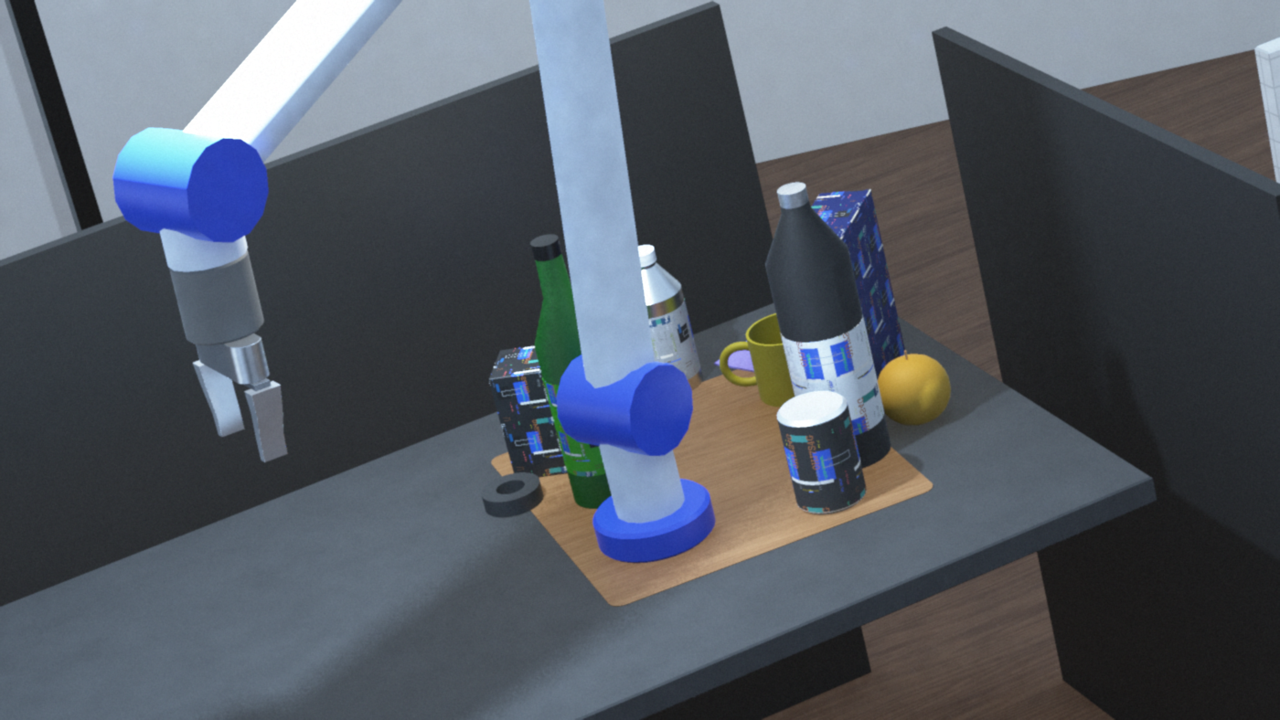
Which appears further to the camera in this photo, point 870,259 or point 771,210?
point 771,210

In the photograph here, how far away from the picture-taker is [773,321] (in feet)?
13.230

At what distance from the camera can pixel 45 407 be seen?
4159mm

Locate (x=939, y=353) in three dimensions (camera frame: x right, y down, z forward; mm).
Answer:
(334, -8, 4028)

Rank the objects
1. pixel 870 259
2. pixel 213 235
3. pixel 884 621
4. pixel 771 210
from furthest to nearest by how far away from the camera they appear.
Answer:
pixel 771 210 → pixel 884 621 → pixel 870 259 → pixel 213 235

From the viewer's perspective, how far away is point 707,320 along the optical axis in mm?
4471

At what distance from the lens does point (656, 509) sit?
12.233 feet

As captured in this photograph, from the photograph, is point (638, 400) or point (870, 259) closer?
point (638, 400)

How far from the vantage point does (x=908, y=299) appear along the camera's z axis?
576.4 cm

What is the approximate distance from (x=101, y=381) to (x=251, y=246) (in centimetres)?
23.4

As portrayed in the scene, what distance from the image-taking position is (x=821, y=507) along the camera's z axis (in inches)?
146.84

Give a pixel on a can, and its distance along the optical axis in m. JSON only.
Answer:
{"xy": [821, 452], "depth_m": 3.702}

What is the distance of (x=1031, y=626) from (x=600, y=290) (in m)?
1.304

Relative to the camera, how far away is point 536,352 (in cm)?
381.8

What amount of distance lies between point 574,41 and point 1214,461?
90.4 centimetres

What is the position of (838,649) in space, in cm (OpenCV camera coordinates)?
(25.8, 37.6, 469.7)

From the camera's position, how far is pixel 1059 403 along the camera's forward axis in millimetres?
4290

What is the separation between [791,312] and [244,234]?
2.349 ft
